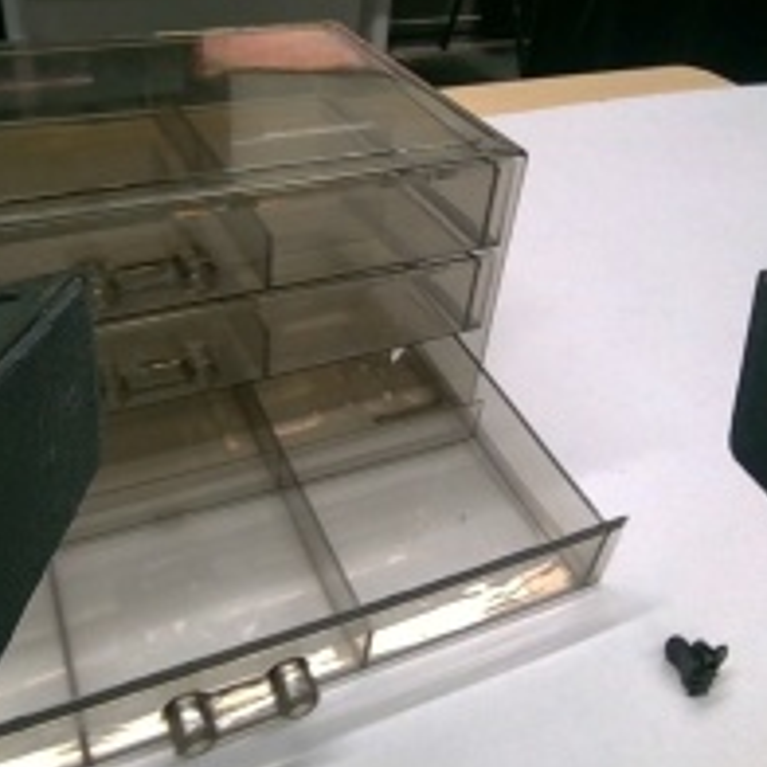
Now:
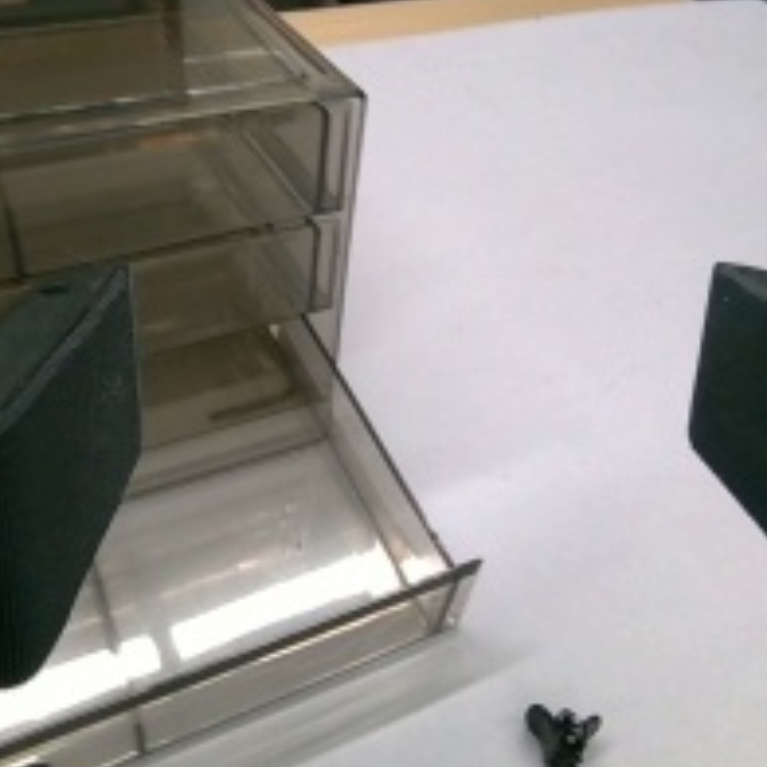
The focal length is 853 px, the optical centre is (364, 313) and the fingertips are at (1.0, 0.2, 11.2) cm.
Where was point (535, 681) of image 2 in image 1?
[669, 623]
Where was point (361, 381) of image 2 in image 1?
[508, 389]
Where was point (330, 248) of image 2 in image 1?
[486, 277]
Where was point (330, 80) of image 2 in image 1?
[498, 142]
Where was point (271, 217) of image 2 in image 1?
[422, 254]
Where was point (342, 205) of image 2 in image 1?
[499, 242]
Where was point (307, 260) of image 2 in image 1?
[462, 287]
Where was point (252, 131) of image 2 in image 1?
[414, 185]
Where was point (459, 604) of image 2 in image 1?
[606, 558]
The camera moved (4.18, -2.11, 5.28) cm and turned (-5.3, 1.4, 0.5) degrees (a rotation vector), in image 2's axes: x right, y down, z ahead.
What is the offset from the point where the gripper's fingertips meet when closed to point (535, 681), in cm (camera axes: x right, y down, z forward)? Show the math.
Match in image 1: (669, 623)
Lens distortion: small
Without the rotation = (669, 623) rotated by (5.3, -1.4, -0.5) degrees = (640, 532)
Disparity in y = 532 - 681 = -149 px
Pixels from centre = 532 - 313 = 219 px
Depth = (focal length · move down - pixels from centre · move ahead) / disparity = (853 · (-2.11) - 219 · 5.28) / (-149) = (-1799.83 - 1156.32) / (-149) = -2956.15 / (-149) = 19.8 cm
Right of the camera = (x - centre x) · depth / focal length = (535 - 364) · 19.8 / 853 = 4.0 cm
Down from the camera = (y - centre y) · depth / focal length = (681 - 313) · 19.8 / 853 = 8.5 cm
Offset = (right, down, depth) - fingertips = (4.0, 8.5, 19.8) - (1.0, 0.2, 11.2) = (3.0, 8.3, 8.6) cm
Between the fingers? no
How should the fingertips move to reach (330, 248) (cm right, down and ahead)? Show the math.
Match in image 1: (486, 277)
Lens distortion: small
Without the rotation = (486, 277) rotated by (5.3, -1.4, -0.5) degrees = (465, 197)
Disparity in x = 465 - 330 = 135 px
Pixels from centre = 465 - 364 = 101 px
Depth = (focal length · move right - pixels from centre · move ahead) / disparity = (853 · 4.18 - 101 · 5.28) / 135 = (3565.54 - 533.28) / 135 = 3032.26 / 135 = 22.5 cm
Right of the camera = (x - centre x) · depth / focal length = (330 - 364) · 22.5 / 853 = -0.9 cm
Down from the camera = (y - centre y) · depth / focal length = (248 - 313) · 22.5 / 853 = -1.7 cm
Offset = (right, down, depth) - fingertips = (-0.9, -1.7, 22.5) - (1.0, 0.2, 11.2) = (-1.9, -1.9, 11.3) cm
Between the fingers? no
